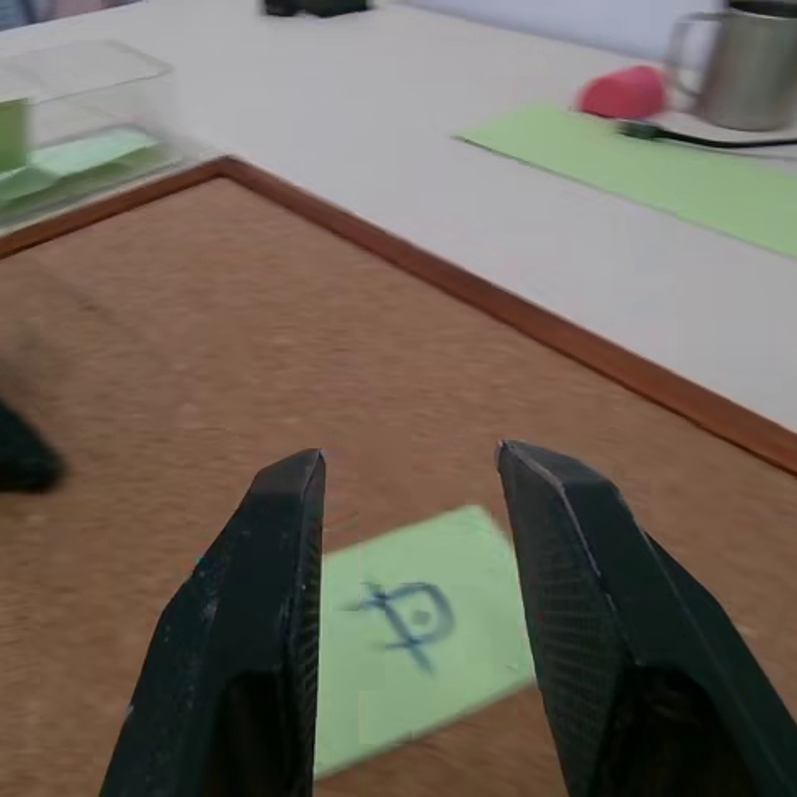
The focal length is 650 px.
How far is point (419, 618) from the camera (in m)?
0.168
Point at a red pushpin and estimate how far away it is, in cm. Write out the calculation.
Location: (630, 92)
Edge pixels: (581, 92), (664, 92)
Size in the image = 664 - 581 = 83 px
True size ≈ 5.8 cm
Distance = focal length × true size / size in the image = 650 × 5.8 / 83 = 45.4 cm
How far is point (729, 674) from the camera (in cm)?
5.7
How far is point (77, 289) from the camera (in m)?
0.281
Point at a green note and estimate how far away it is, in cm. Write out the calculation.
Location: (422, 615)
Edge pixels: (370, 542), (437, 726)
Size in the image = √((437 - 370)² + (726 - 542)²) = 196 px
True size ≈ 5.1 cm
Distance = focal length × true size / size in the image = 650 × 5.1 / 196 = 16.9 cm
